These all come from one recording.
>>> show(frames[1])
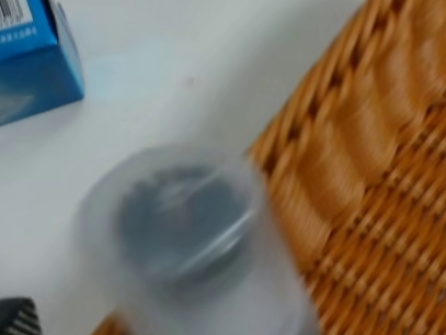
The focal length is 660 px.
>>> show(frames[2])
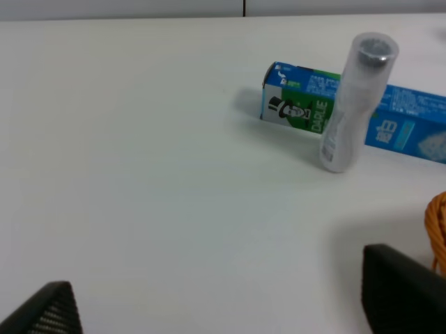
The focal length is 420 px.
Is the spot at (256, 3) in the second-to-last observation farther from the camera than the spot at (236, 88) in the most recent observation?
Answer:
No.
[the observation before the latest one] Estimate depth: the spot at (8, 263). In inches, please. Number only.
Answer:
11.3
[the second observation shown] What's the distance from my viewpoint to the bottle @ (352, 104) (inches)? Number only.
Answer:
13.5
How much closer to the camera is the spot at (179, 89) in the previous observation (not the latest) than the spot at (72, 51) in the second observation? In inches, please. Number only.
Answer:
8.9
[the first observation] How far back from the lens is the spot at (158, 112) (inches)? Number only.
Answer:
12.2
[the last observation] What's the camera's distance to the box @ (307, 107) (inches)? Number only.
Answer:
16.5
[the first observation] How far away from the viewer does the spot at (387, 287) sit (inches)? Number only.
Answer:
11.1
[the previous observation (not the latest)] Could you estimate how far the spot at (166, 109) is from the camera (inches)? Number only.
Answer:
12.3
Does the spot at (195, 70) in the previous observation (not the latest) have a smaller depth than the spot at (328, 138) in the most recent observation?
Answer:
Yes.
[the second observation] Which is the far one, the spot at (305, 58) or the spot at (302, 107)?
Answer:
spot at (305, 58)
